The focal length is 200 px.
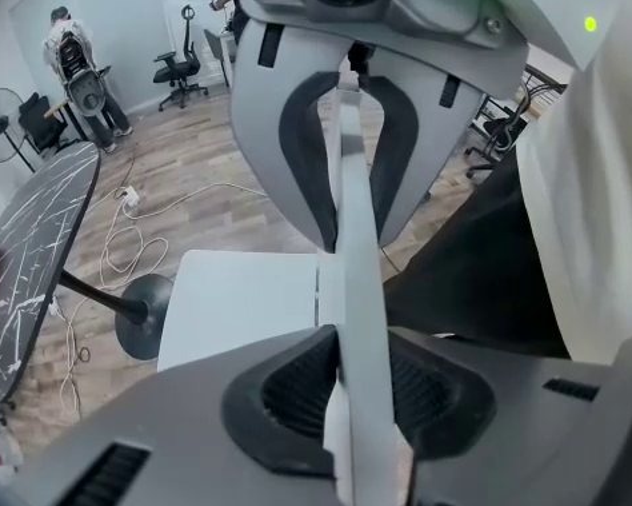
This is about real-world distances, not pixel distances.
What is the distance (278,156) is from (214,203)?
1282 millimetres

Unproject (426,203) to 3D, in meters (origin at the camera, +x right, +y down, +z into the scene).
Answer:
(0.692, -0.307, 1.116)

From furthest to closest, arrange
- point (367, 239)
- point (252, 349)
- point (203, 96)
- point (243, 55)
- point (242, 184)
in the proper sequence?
point (203, 96) → point (242, 184) → point (367, 239) → point (252, 349) → point (243, 55)

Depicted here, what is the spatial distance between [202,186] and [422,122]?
1484 mm

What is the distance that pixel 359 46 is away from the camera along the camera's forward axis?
5.3cm

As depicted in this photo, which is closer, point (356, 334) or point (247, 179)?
point (356, 334)

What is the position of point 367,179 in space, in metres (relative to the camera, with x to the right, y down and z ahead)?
(0.031, -0.045, 0.115)

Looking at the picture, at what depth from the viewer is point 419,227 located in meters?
1.049

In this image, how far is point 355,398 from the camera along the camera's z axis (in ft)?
0.241

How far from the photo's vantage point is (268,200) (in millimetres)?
1168

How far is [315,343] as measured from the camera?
88 millimetres

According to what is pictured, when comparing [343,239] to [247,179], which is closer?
[343,239]

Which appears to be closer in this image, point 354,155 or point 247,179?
point 354,155

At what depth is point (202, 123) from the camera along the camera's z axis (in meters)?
1.624

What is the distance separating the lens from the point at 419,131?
0.200ft

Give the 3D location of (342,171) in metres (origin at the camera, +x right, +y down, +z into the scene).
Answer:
(0.016, -0.052, 0.119)

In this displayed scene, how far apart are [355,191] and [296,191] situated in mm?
43

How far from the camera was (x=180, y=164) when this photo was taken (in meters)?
1.357

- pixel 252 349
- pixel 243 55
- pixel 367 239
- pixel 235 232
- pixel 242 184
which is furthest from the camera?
pixel 242 184

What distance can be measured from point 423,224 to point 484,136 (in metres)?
1.530

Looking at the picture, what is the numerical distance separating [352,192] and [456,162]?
178.2cm

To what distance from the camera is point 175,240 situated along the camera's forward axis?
106.6 centimetres

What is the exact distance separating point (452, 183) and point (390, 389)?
1574 mm
